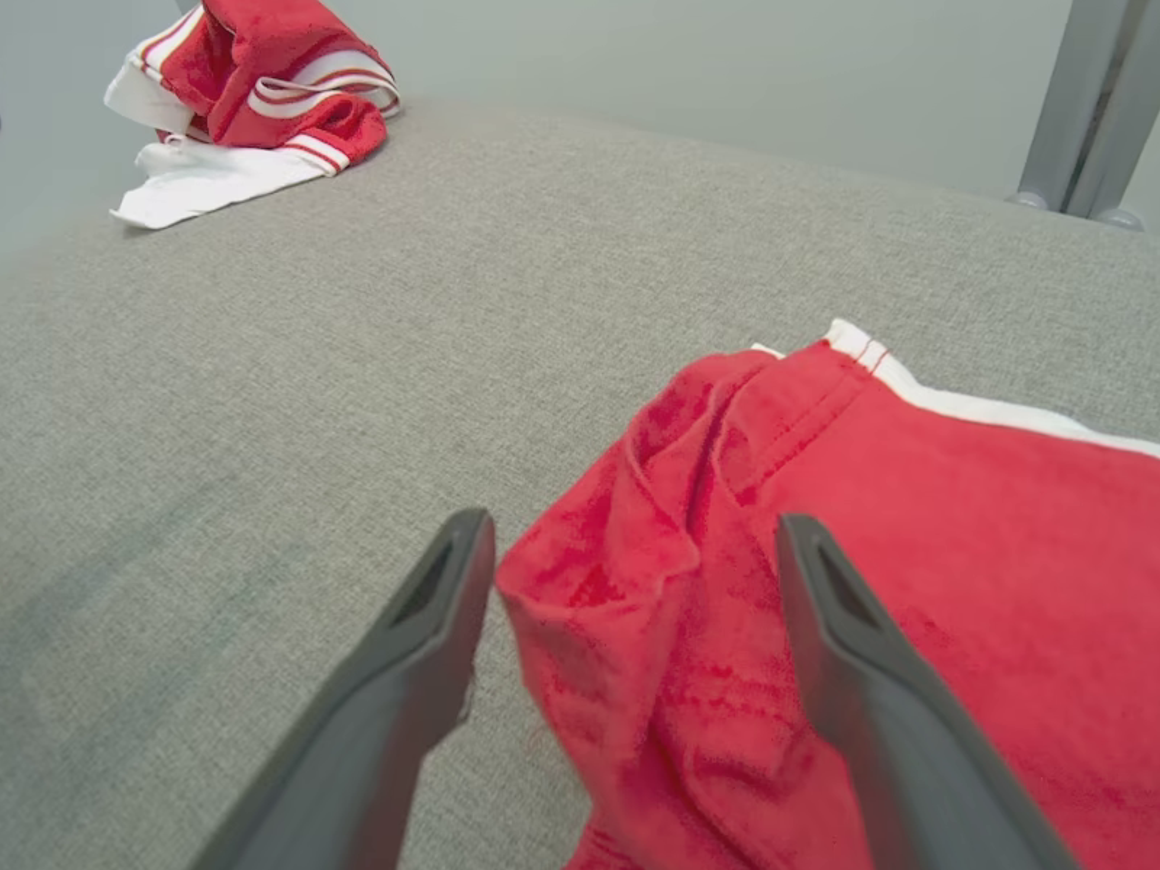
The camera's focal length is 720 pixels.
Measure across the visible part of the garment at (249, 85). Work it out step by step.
Real size ≈ 15.2 cm
Opposite edges: (133, 120), (372, 48)
Apparent size = √((372 - 133)² + (120 - 48)²) = 250 px
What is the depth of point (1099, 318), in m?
0.25
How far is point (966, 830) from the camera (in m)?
0.06
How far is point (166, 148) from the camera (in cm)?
45.5
